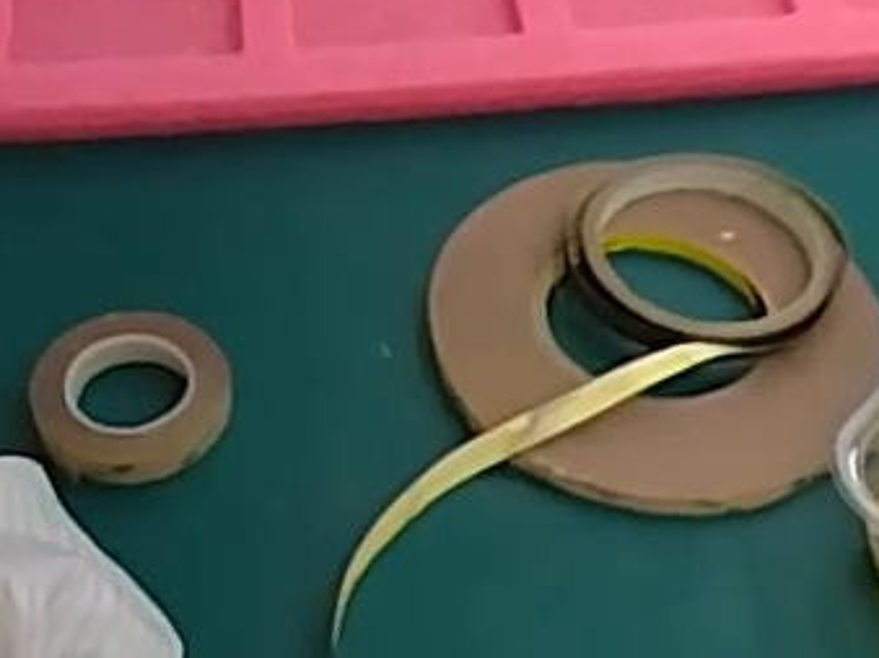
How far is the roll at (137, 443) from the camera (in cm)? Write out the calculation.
Endpoints: (26, 394), (233, 394)
Actual size ≈ 6.8 cm
Size in the image = 233 - 26 = 207 px
Focal length ≈ 1480 px
Distance = focal length × actual size / size in the image = 1480 × 6.8 / 207 = 48.6 cm
